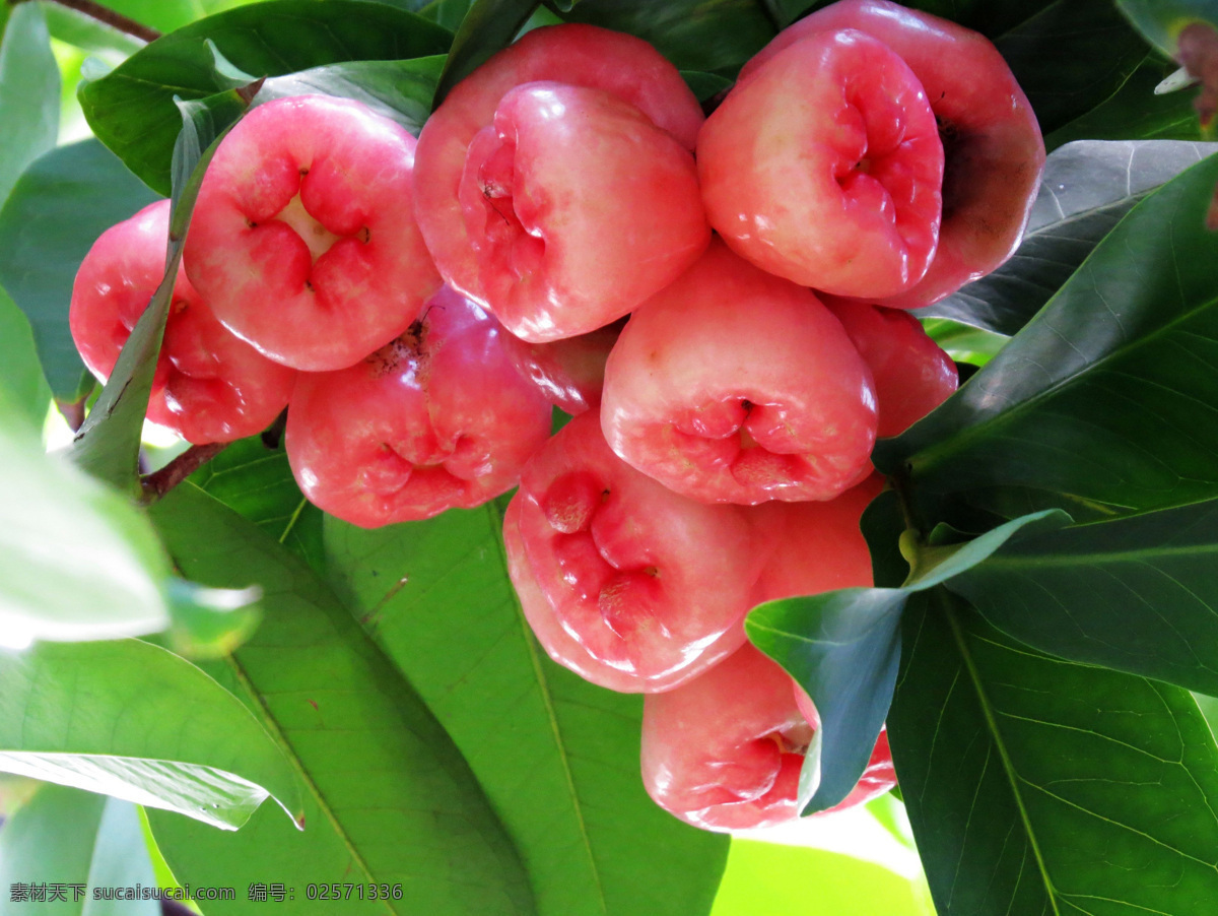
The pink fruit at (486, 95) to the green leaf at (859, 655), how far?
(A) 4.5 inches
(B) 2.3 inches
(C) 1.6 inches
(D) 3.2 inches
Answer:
(A) 4.5 inches
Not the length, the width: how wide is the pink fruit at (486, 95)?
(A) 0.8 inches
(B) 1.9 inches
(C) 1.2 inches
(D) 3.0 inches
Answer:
(B) 1.9 inches
